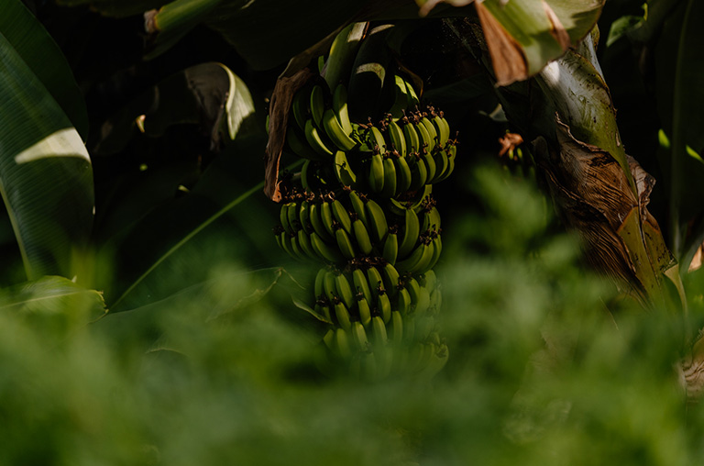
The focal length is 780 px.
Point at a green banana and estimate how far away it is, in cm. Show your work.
Pixel: (409, 233)
Edges: (404, 258), (413, 210)
Apparent span = √((413 − 404)² + (258 − 210)²) = 49 px
Physical span ≈ 13.2 cm
Depth = focal length × physical span / apparent span = 780 × 13.2 / 49 = 210.1 cm
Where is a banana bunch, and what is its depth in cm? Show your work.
Pixel: (368, 208)
Edges: (351, 27), (384, 376)
Apparent span = √((384 − 351)² + (376 − 27)²) = 351 px
Physical span ≈ 94.4 cm
Depth = focal length × physical span / apparent span = 780 × 94.4 / 351 = 209.8 cm
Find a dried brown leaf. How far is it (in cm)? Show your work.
Pixel: (280, 127)
Edges: (267, 196), (292, 73)
Apparent span = √((292 − 267)² + (196 − 73)²) = 126 px
Physical span ≈ 33.4 cm
Depth = focal length × physical span / apparent span = 780 × 33.4 / 126 = 206.8 cm
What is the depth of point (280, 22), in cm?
196.1
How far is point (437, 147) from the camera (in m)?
2.149
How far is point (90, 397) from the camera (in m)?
0.818
